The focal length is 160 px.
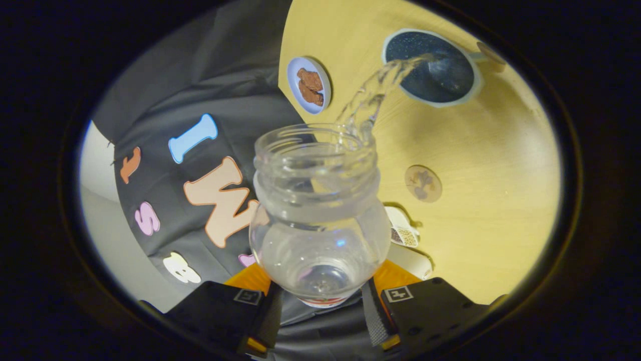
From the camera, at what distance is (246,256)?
0.608 meters

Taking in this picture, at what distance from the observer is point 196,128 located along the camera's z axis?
570 millimetres

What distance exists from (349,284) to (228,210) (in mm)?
669

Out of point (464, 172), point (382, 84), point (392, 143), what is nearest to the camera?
point (464, 172)

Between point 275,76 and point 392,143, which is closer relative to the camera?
point 392,143

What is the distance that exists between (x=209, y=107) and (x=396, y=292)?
95.3cm

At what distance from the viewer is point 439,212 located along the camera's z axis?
28.6 cm

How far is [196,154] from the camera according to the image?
1.884 feet

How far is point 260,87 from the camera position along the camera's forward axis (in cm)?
61.2

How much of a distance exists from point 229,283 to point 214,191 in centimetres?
65.5

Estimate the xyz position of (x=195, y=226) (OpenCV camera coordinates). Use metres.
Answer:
(-0.581, 0.203, 0.551)

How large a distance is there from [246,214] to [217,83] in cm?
83.1

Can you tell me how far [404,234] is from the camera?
42.1 cm

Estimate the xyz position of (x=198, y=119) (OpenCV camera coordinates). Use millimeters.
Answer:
(-628, -386, 568)

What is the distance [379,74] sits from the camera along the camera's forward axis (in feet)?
0.697

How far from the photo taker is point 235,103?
0.597 metres

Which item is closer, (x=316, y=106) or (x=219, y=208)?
(x=316, y=106)

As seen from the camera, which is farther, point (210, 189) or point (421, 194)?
point (210, 189)

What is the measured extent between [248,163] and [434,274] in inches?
34.17

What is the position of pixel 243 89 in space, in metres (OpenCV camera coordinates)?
(-0.401, -0.552, 0.597)

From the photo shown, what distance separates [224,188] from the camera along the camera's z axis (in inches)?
23.47

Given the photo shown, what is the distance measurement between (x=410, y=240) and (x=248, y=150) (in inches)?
27.89

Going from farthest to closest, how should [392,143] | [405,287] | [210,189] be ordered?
[210,189], [392,143], [405,287]
